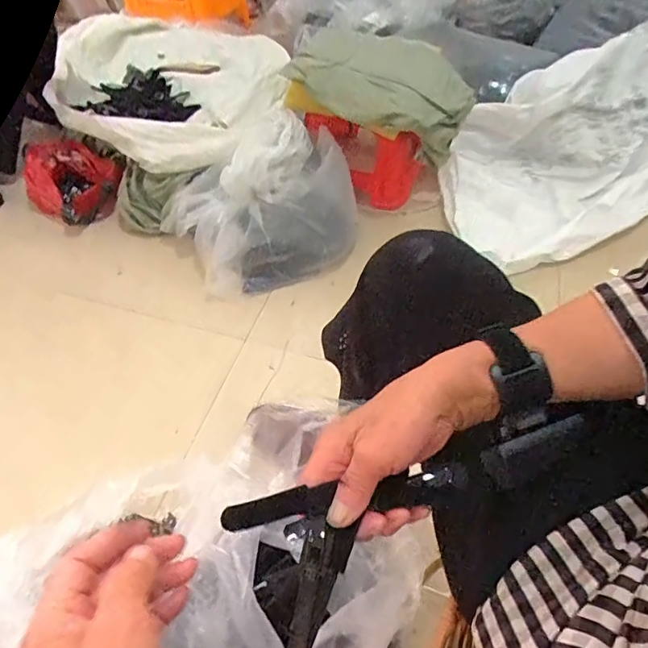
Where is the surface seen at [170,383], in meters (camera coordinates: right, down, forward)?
(-0.289, 0.112, 0.920)

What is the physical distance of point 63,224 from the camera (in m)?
1.181

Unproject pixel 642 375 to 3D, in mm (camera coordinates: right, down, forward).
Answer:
(208, 34, 318)

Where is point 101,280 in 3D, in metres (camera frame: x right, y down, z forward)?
(-0.510, -0.099, 1.121)

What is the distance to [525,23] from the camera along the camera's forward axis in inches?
62.58

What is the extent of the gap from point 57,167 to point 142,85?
1.011 ft

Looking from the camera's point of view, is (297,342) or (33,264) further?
(33,264)

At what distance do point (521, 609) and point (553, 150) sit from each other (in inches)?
49.36

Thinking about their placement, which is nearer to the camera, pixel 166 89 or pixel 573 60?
pixel 573 60

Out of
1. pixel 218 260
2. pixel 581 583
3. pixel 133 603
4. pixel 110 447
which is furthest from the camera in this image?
pixel 218 260

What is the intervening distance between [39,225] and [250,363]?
70.9cm

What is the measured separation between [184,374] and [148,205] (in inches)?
19.73

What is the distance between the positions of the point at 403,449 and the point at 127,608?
0.168 m

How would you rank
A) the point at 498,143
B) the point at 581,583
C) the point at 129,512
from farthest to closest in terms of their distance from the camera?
the point at 498,143 → the point at 129,512 → the point at 581,583

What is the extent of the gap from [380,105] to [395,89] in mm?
47

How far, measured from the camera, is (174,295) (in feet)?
3.519

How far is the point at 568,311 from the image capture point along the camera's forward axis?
337 millimetres

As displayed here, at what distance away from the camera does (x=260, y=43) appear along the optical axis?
1.374m

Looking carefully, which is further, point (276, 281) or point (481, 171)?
point (481, 171)

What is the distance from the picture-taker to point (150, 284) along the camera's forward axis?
1.108 m

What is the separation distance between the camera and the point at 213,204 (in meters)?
1.066

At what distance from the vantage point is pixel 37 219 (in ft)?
4.048

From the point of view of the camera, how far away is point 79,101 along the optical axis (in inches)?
50.76
